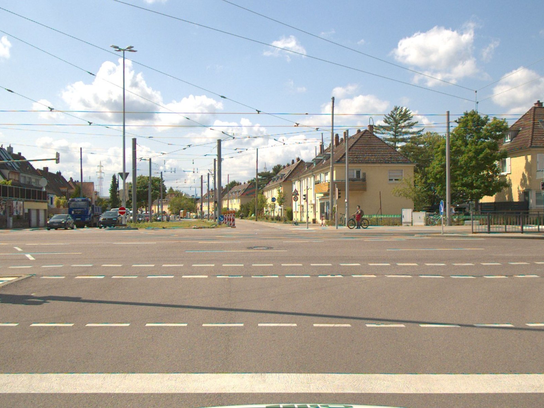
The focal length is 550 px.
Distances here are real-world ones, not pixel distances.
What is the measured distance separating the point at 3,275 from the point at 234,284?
4878mm

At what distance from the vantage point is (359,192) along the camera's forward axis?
59546 mm

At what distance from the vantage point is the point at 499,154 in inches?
1693

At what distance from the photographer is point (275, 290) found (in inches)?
375

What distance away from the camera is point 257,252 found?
15.7 metres

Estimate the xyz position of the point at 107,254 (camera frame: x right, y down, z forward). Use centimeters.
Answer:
(-462, 135, 1551)

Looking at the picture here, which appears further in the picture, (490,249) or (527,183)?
(527,183)

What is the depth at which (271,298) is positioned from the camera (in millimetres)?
8886

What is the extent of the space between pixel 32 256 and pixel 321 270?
8451 mm

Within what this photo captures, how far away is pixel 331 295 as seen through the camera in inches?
360

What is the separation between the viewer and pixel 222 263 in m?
13.3

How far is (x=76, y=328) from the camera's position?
669 centimetres

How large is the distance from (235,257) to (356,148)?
48.1 m

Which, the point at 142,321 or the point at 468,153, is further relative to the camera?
the point at 468,153

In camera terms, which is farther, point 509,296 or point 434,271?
point 434,271

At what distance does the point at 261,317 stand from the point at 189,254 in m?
8.12

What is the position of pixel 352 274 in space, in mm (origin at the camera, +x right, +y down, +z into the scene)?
(1696, 1410, 11500)

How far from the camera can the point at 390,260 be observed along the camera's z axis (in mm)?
13869

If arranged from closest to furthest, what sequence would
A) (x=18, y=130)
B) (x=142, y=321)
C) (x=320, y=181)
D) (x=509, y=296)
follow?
(x=142, y=321), (x=509, y=296), (x=18, y=130), (x=320, y=181)

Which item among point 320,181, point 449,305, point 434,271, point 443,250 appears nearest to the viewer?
point 449,305

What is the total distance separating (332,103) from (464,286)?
45591mm

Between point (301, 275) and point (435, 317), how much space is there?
410 centimetres

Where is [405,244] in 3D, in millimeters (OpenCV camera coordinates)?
(4357, 1260, 17840)
